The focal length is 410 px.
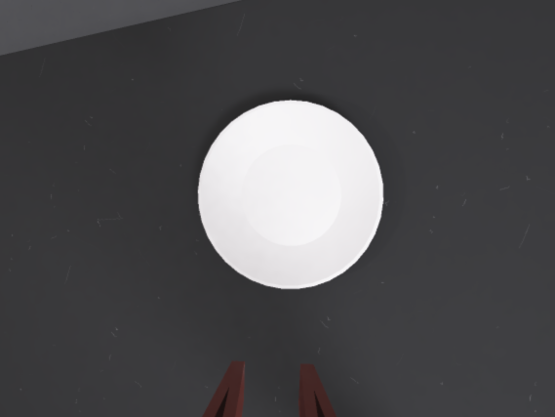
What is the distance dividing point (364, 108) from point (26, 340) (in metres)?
0.480

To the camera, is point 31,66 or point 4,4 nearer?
point 31,66

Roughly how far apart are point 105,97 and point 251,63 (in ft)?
0.569

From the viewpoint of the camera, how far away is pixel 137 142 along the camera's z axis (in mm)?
456

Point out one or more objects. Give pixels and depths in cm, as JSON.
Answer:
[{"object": "plate", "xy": [291, 194], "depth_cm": 41.8}]

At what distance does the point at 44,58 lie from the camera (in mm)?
476

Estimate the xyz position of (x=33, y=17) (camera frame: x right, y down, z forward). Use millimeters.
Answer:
(-849, -666, 1414)

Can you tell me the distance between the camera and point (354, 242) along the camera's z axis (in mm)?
391

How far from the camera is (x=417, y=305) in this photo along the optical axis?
1.312 feet

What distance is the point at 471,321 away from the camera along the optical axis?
390mm

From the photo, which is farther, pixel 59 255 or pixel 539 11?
pixel 59 255

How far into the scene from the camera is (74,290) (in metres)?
0.481

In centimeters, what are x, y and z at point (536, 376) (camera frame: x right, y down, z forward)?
(24.2, 15.6, 38.0)

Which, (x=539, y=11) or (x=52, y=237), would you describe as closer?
(x=539, y=11)

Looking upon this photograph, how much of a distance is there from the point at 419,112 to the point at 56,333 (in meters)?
0.480

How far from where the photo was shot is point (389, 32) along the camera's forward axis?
1.295ft

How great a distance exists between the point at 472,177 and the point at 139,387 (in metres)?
0.423

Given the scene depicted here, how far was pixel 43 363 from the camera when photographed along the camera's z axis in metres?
0.495
